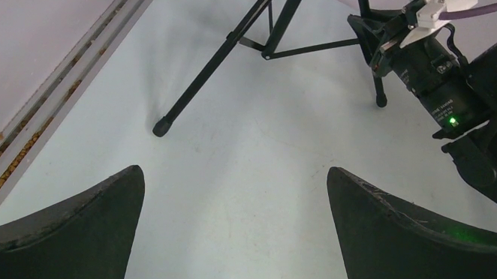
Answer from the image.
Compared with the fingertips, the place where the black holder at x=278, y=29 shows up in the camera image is higher.
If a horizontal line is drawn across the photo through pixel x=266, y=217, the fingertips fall above it.
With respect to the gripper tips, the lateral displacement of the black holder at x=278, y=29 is 2.6 inches right.
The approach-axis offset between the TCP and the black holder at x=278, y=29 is 13.9 inches.
